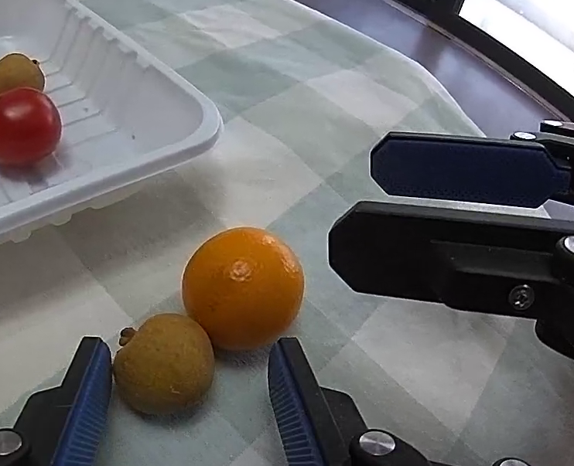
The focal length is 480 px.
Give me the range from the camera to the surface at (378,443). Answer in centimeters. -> 8
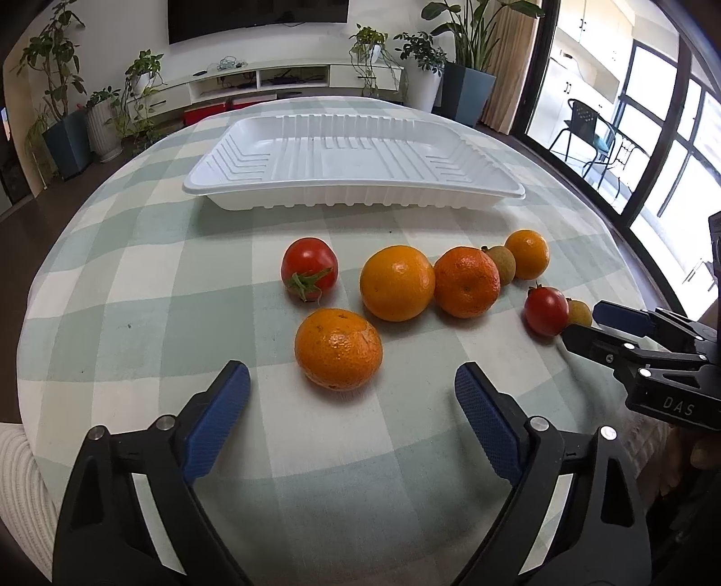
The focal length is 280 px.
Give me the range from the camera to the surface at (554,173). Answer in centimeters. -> 177
